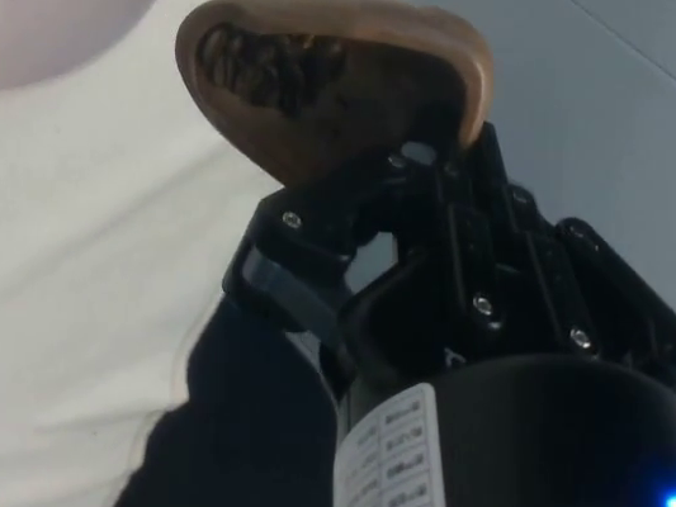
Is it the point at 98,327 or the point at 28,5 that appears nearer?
the point at 28,5

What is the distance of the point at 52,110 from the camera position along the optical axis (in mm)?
344

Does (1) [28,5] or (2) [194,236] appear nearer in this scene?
(1) [28,5]

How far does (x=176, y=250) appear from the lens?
0.500 metres

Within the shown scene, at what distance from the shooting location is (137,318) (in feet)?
1.713

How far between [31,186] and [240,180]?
0.504ft

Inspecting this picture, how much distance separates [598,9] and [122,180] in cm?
48.0

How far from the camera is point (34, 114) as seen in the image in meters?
0.338

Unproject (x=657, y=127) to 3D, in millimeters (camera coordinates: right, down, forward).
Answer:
(278, -110, 671)

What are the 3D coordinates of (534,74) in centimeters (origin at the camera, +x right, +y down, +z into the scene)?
(18.3, -16.7, 71.7)

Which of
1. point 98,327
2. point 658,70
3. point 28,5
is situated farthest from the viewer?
point 658,70

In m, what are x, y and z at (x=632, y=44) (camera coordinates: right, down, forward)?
(0.258, -0.183, 0.677)

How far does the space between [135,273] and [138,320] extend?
0.055m

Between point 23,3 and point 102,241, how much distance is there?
0.547 feet

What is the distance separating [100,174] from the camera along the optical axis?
15.55 inches

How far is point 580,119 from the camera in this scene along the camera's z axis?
70.5 centimetres

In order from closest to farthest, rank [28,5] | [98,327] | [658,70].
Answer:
1. [28,5]
2. [98,327]
3. [658,70]

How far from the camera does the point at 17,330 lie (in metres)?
0.434

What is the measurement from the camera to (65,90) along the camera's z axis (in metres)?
0.342

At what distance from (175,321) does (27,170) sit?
0.223 metres

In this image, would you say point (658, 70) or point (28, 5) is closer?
point (28, 5)

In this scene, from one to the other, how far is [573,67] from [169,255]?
417 mm

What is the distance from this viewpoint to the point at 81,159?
14.87 inches
